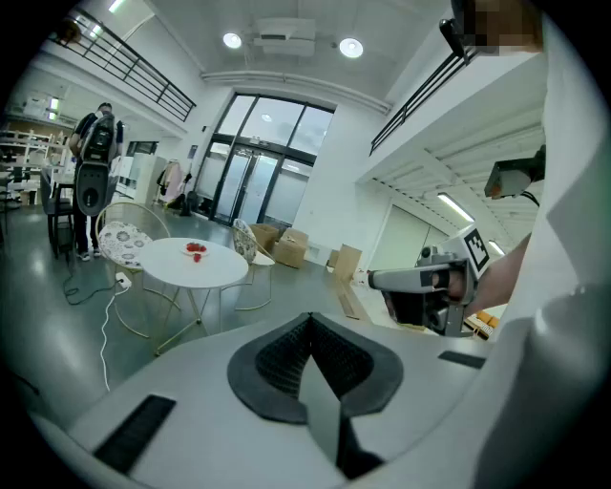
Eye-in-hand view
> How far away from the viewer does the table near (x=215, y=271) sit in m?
Somewhere near 0.53 m.
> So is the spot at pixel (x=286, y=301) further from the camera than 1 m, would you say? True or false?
true
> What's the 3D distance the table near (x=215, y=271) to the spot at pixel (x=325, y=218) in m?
Best guess: 3.44 m.
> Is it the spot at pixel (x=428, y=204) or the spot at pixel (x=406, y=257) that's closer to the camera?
The spot at pixel (x=428, y=204) is closest.
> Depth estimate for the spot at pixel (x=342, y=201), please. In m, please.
The spot at pixel (x=342, y=201) sits about 3.71 m away.
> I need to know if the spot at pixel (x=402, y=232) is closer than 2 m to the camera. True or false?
false
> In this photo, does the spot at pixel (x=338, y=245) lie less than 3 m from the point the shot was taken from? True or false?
false
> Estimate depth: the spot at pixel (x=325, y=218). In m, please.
The depth is 3.77 m.
